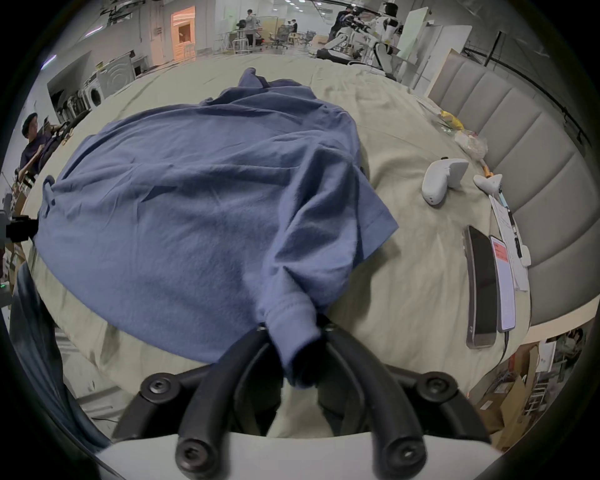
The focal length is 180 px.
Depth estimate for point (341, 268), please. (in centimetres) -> Approximately 11 centimetres.
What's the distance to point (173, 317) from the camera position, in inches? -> The depth is 4 inches.
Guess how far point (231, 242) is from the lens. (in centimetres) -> Somewhere near 13 centimetres.
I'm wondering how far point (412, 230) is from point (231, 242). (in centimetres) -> roughly 19 centimetres
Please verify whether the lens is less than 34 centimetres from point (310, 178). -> Yes.
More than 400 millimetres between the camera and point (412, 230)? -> No.
